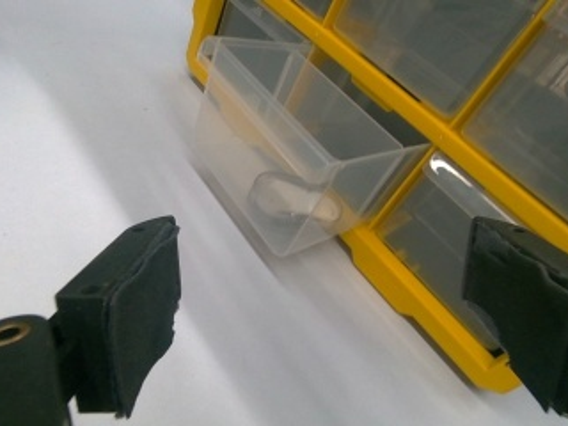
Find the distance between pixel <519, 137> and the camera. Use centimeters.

21.2 cm

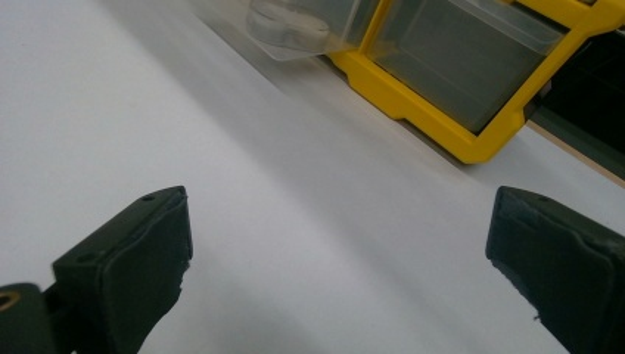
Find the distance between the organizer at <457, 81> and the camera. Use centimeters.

23.4 cm

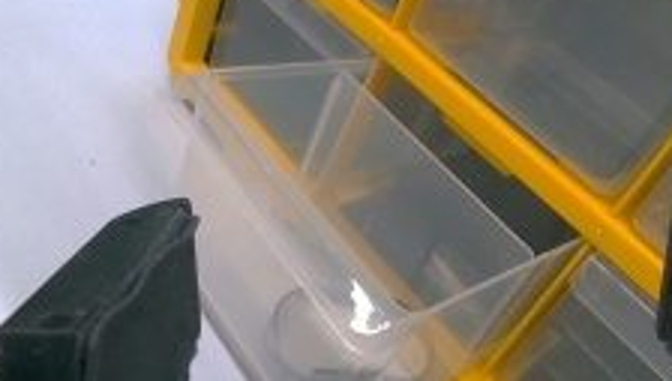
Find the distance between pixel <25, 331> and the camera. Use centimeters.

6.5 cm

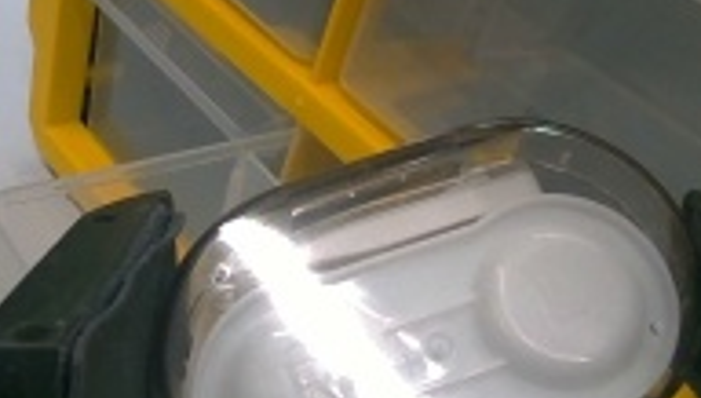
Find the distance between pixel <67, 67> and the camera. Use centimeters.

31.0 cm

